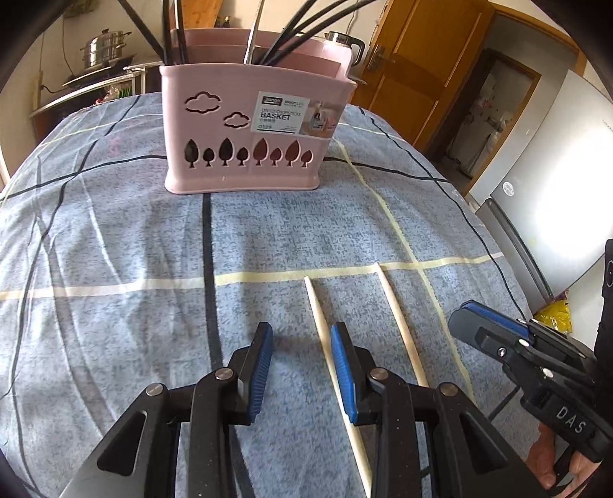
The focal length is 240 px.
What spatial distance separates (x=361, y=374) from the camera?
0.079 meters

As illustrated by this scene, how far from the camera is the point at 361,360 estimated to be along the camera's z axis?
3.51 inches

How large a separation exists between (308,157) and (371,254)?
100 mm

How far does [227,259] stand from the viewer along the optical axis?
147 mm

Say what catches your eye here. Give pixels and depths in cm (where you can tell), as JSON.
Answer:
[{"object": "pink chopstick basket", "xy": [249, 126], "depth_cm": 14.9}, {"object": "fridge", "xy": [544, 161]}]

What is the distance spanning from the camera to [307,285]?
15.1 centimetres

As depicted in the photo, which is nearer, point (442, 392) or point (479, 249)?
point (442, 392)

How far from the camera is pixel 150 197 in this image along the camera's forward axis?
158 mm

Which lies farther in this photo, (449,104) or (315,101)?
(449,104)

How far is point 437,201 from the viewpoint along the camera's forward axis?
0.908 ft

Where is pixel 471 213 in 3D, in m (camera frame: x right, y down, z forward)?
(0.268, -0.088, 0.300)

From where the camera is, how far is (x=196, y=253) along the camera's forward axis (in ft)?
0.470

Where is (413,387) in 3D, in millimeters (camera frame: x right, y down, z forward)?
(40, 44, 72)

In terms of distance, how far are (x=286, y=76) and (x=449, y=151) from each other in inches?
141.65

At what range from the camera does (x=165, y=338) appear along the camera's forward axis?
108 mm

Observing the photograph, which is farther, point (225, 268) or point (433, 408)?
point (225, 268)

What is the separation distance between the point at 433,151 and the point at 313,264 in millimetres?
3323

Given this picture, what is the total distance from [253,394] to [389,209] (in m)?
0.215
